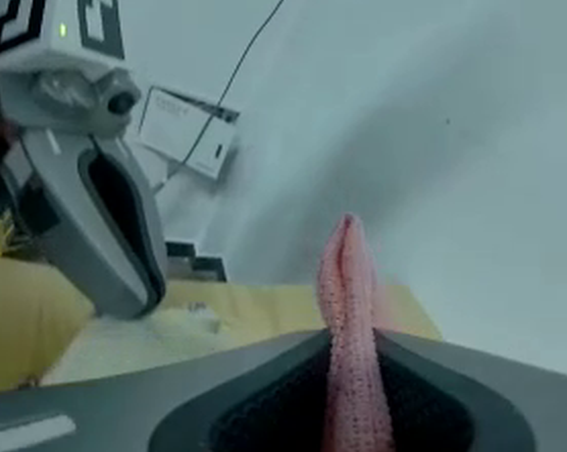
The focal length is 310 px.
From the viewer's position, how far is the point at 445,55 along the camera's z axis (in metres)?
0.418

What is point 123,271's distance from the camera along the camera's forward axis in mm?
148

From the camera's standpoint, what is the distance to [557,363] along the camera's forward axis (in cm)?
25.1

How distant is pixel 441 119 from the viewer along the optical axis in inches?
16.77

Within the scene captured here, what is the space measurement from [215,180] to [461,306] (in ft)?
3.128

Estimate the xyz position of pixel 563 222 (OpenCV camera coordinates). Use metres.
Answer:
(0.313, 0.007, 0.261)

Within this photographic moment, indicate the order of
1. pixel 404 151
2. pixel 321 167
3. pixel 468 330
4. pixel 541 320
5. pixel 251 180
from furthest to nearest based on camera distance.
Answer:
pixel 251 180 > pixel 321 167 > pixel 404 151 > pixel 468 330 > pixel 541 320

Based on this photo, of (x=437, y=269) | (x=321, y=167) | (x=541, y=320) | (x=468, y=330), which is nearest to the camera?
(x=541, y=320)

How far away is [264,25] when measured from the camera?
2.661 ft

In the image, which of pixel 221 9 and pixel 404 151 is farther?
pixel 221 9

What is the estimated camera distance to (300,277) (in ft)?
2.453

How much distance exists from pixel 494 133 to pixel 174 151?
94.6 cm

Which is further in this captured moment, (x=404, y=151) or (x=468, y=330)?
(x=404, y=151)

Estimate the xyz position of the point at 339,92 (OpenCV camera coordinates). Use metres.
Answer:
(0.126, -0.315, 0.671)

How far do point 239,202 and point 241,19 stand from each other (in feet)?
1.914

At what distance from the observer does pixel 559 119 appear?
0.861ft

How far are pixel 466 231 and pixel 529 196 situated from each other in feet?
0.331

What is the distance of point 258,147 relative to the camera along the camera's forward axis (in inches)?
40.13

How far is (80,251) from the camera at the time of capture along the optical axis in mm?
138

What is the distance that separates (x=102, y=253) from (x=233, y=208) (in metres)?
0.960

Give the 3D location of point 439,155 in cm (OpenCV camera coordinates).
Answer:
(24.1, -10.7, 42.7)

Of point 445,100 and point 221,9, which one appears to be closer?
point 445,100

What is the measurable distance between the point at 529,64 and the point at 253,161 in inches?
33.64
